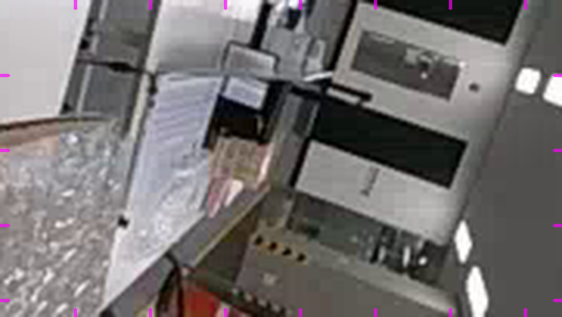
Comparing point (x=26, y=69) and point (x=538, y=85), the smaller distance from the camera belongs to point (x=26, y=69).
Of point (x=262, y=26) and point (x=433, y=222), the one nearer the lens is point (x=262, y=26).
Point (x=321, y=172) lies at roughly 1040 centimetres from the camera.
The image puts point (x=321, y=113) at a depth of 1029 centimetres.
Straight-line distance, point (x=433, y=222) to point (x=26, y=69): 1012 centimetres.
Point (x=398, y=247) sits 1032 centimetres from the camera.
